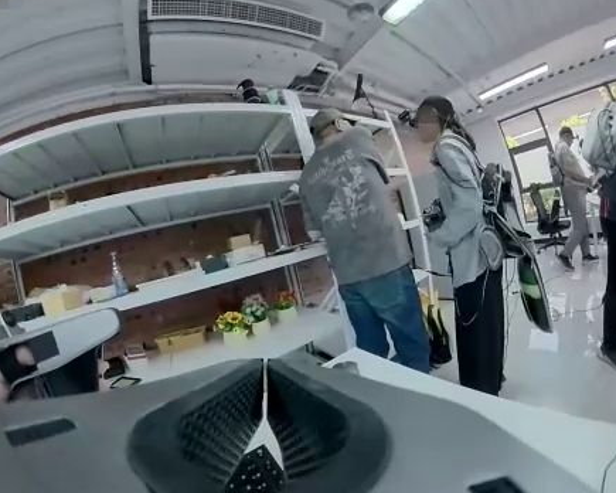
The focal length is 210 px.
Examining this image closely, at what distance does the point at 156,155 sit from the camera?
113.3cm

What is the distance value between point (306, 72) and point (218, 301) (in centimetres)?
215.2

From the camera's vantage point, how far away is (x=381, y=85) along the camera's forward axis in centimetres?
267.4

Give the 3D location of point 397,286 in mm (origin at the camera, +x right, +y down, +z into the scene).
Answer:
(383, 168, 898)

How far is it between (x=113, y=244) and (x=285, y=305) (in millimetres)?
1262

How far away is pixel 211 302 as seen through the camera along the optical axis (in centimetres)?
144.2

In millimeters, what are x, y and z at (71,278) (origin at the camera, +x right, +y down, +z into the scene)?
(-1591, 213, 915)

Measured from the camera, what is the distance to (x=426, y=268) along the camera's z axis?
1.81m

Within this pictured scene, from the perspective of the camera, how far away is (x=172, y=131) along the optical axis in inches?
38.22

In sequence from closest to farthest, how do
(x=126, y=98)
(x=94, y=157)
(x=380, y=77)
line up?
(x=94, y=157)
(x=126, y=98)
(x=380, y=77)

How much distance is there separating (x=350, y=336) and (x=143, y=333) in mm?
1396

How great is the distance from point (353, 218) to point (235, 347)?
897 millimetres

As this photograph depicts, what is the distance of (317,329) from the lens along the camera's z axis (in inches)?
45.69

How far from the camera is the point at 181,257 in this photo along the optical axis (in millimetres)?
1365

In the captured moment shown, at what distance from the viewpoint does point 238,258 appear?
117.2 centimetres

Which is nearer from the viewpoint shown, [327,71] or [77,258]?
[77,258]

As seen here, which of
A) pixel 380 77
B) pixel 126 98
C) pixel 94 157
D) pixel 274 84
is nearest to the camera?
pixel 94 157

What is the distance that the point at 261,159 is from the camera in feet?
5.49

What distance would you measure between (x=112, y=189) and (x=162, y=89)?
0.89 metres

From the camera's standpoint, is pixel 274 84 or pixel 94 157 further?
pixel 274 84

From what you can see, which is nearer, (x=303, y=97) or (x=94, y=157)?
(x=94, y=157)

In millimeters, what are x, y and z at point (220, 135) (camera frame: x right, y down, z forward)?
(-540, -726, 1210)

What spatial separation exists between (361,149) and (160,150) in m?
1.20
